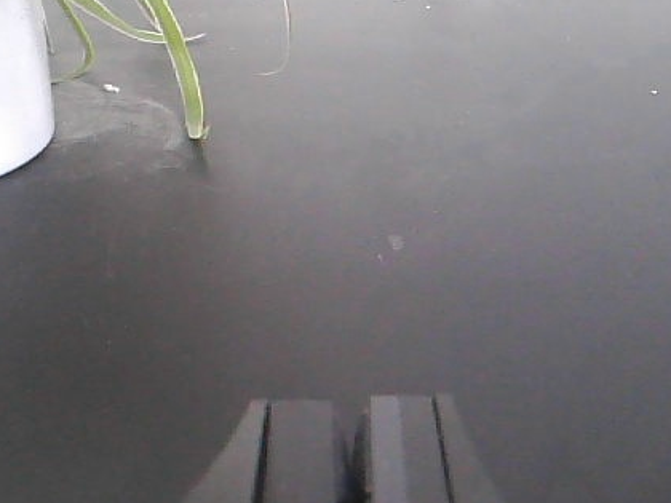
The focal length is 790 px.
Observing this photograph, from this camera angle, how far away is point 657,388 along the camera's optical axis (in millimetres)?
314

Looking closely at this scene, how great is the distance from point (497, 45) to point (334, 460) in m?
0.589

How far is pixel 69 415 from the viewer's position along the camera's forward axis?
0.312 metres

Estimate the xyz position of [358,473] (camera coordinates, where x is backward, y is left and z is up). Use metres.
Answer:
(-0.102, -0.003, -0.029)

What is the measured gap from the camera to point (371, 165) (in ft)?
1.565

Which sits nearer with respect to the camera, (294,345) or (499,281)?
(294,345)

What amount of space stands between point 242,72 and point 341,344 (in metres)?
0.327

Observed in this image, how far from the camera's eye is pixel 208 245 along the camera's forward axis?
0.409 metres

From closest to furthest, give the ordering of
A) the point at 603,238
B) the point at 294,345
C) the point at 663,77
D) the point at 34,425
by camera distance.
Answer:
the point at 34,425
the point at 294,345
the point at 603,238
the point at 663,77

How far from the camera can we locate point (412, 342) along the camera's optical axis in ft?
1.120

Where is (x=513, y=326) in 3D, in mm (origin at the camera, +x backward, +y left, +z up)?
(-349, -79, -33)

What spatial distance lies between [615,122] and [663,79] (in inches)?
3.44

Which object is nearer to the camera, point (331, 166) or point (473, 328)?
point (473, 328)

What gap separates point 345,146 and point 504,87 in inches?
5.79

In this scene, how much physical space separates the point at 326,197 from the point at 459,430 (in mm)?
344

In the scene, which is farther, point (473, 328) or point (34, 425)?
point (473, 328)

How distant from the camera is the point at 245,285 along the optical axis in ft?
1.247

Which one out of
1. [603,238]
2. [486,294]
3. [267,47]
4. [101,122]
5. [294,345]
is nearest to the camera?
[294,345]

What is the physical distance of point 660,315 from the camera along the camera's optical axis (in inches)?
13.86

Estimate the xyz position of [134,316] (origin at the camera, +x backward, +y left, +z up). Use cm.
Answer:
(-36.2, 9.2, -3.0)

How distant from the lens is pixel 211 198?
1.471 feet

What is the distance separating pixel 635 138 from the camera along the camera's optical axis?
0.496 m
